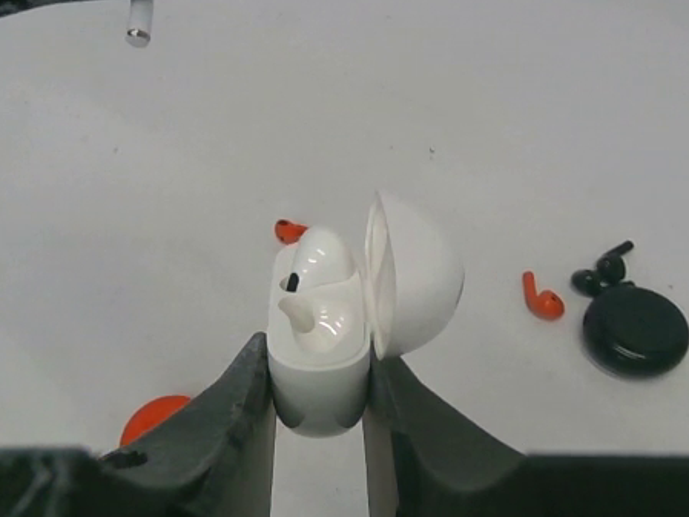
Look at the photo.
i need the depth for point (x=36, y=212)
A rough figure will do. 42 centimeters
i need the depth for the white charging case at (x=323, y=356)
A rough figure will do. 11 centimeters
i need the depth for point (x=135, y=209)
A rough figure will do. 41 centimeters
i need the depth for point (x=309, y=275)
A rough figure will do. 13 centimeters
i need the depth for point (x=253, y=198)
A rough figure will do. 40 centimeters
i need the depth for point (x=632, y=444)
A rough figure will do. 28 centimeters
